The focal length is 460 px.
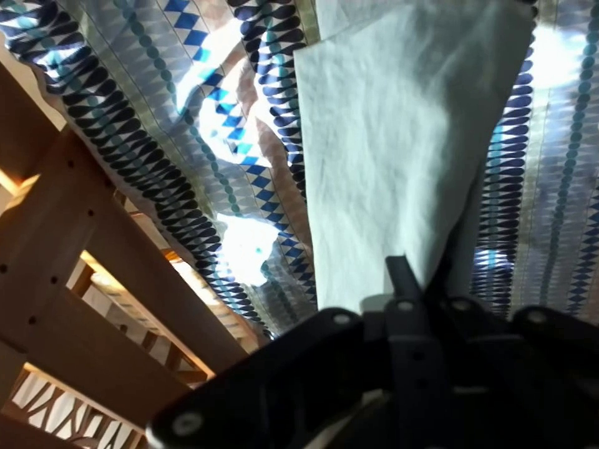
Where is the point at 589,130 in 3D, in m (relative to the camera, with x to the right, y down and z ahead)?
(0.446, -0.145, 0.678)

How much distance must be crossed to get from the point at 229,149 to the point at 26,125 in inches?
12.14

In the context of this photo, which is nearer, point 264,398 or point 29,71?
point 264,398

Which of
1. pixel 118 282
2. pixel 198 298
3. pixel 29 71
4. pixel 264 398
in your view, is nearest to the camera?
pixel 264 398

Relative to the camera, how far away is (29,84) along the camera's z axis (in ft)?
2.448

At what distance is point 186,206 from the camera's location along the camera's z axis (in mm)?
888

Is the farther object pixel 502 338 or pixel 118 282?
pixel 118 282

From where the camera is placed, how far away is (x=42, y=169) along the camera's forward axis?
727 millimetres

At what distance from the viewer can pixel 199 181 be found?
0.850 metres

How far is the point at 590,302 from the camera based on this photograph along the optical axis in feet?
3.345

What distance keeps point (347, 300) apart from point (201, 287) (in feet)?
3.378

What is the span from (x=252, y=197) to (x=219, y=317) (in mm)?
571

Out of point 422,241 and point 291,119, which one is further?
point 291,119

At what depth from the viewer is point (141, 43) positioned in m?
0.651

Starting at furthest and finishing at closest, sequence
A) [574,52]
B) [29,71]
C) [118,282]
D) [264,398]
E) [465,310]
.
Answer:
[118,282] → [29,71] → [574,52] → [465,310] → [264,398]

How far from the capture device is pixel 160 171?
824 mm

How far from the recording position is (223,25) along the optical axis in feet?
2.076

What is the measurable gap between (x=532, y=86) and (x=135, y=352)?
85.7 cm

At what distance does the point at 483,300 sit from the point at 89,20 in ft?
3.131

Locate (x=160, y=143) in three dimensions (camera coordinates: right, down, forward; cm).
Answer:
(-23.3, -13.7, 78.6)

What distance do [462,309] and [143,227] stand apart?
3.198 ft

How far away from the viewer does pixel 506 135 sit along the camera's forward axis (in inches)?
27.86

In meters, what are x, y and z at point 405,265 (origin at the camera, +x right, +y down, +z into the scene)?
(0.036, 0.014, 0.155)
